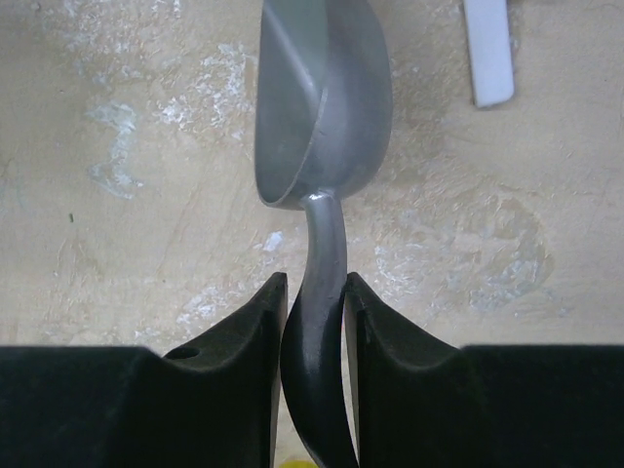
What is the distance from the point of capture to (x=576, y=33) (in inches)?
8.17

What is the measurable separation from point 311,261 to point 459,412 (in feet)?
0.302

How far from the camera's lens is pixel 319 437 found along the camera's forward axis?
0.102 m

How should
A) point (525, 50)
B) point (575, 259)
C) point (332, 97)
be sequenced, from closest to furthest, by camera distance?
1. point (332, 97)
2. point (525, 50)
3. point (575, 259)

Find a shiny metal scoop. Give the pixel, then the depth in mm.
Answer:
(317, 97), 128 mm

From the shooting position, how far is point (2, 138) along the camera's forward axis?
0.246m

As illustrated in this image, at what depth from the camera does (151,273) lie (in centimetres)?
26.3

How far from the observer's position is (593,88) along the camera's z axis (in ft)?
0.702

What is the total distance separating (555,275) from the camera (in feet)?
0.800

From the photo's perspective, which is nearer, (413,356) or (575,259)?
(413,356)

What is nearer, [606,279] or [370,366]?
[370,366]

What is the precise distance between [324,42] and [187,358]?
0.114 metres

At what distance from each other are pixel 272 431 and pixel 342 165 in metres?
0.086

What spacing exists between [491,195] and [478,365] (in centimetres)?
22.3

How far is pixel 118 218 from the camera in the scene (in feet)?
0.835

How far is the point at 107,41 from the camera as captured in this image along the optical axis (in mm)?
226

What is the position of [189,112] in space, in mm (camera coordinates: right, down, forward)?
(-79, -77, 233)

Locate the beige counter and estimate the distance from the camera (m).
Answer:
[117, 127], 0.239 m

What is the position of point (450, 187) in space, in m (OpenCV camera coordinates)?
(0.081, -0.032, 0.234)
